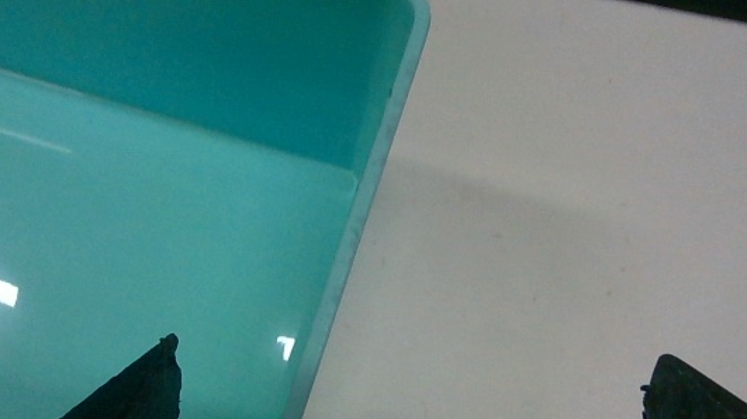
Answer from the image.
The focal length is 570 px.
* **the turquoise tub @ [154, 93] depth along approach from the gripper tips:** 14cm
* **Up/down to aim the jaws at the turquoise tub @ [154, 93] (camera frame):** up
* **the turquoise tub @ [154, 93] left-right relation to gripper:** left
